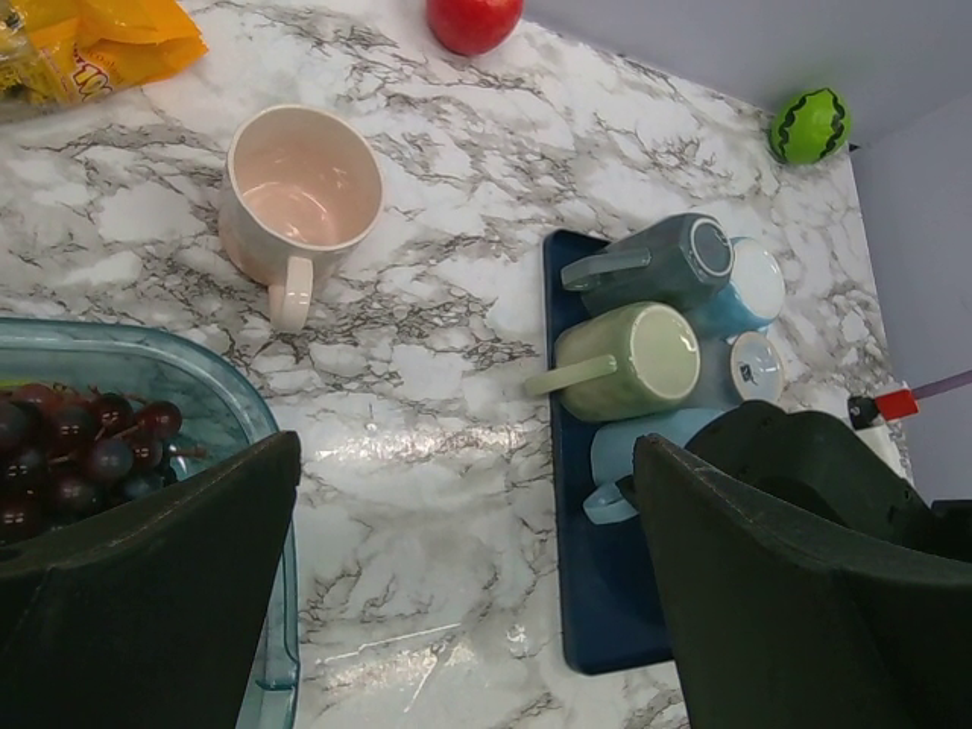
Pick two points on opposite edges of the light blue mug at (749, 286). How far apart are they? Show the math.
True span ≈ 9.0 cm
Endpoints: (716, 338), (770, 254)
Span in the image = √((770 − 716)² + (338 − 254)²) = 100 px
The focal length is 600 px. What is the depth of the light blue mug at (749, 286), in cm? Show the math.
Depth = focal length × true span / span in the image = 600 × 9.0 / 100 = 54.0 cm
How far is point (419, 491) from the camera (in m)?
0.42
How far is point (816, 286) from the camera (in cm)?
71.5
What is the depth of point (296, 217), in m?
0.41
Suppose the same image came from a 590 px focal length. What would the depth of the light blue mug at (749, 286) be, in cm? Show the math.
Depth = focal length × true span / span in the image = 590 × 9.0 / 100 = 53.1 cm
